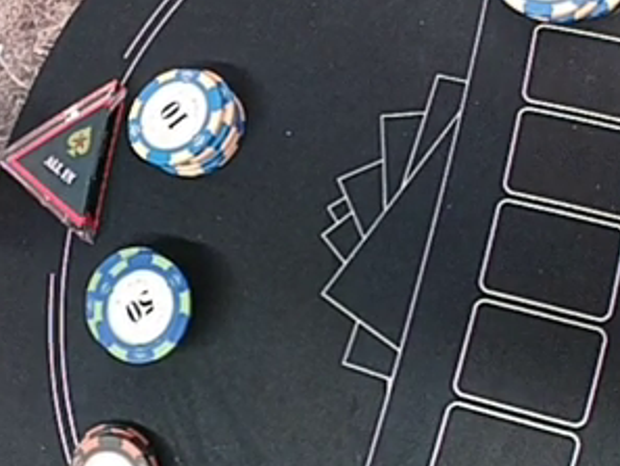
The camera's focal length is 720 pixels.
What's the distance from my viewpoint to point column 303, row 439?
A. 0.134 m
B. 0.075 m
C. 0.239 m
C

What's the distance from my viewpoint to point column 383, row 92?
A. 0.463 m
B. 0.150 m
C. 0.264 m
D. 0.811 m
C

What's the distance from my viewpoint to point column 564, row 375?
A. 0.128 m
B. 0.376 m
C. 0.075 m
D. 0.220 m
D

